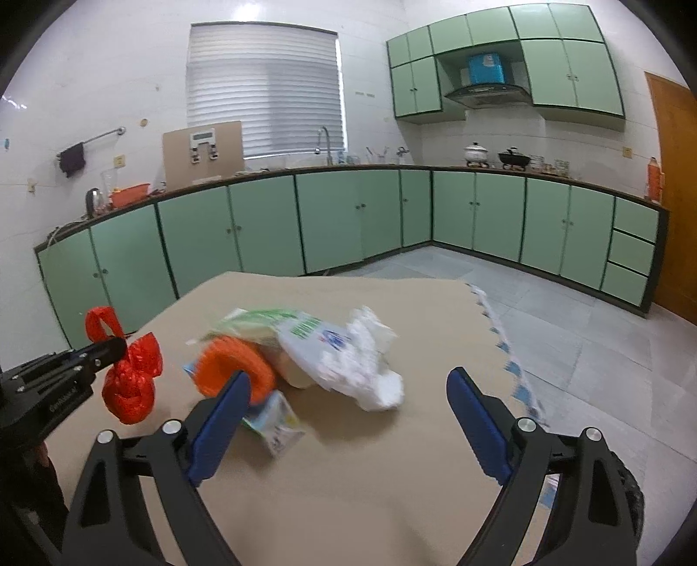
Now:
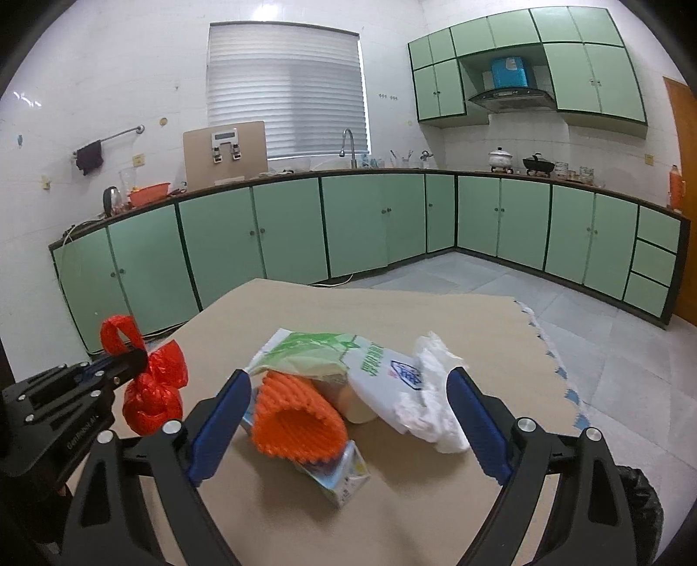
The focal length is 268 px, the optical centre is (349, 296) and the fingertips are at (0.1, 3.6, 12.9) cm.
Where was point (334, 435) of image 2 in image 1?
[261, 383]
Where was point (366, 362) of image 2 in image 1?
[297, 328]
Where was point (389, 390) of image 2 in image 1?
[314, 350]
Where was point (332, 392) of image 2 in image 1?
[272, 356]
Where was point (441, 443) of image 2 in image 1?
[358, 398]
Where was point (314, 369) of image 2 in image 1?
[251, 332]
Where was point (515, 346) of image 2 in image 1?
[459, 323]
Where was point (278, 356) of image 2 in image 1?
[226, 324]
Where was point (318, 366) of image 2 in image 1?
[254, 329]
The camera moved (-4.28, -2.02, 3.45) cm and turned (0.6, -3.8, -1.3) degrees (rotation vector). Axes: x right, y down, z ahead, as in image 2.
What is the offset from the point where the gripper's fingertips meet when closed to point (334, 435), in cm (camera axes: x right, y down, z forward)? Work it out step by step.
Match in image 1: (261, 383)
Lens distortion: too large to triangulate
Depth by eye ≈ 13.6 cm
Right of the camera ≈ -0.8 cm
Down from the camera ≈ 7.8 cm
Offset = (right, down, depth) − fingertips = (-0.8, 7.8, 13.6) − (0.1, 3.6, 12.9) = (-0.9, 4.2, 0.7) cm
Between the fingers? no
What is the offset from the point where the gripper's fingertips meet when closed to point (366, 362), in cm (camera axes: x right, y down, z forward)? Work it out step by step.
Match in image 1: (297, 328)
Lens distortion: small
Without the rotation = (297, 328) rotated by (-0.6, 3.8, 1.3) degrees = (314, 330)
Parallax in x = 314 − 366 = -52 px
Pixels from centre = 314 − 349 = -35 px
Depth = (focal length × move right − pixels from centre × move ahead) ÷ parallax = (268 × (-4.28) − (-35) × 3.45) ÷ (-52) = (-1147.04 − (-120.75)) ÷ (-52) = -1026.29 ÷ (-52) = 19.7 cm
Right of the camera = (x − centre x) × depth ÷ focal length = (366 − 349) × 19.7 ÷ 268 = 1.2 cm
Down from the camera = (y − centre y) × depth ÷ focal length = (362 − 296) × 19.7 ÷ 268 = 4.9 cm
Offset = (right, down, depth) − fingertips = (1.2, 4.9, 19.7) − (0.1, 3.6, 12.9) = (1.1, 1.3, 6.8) cm
Between the fingers? no
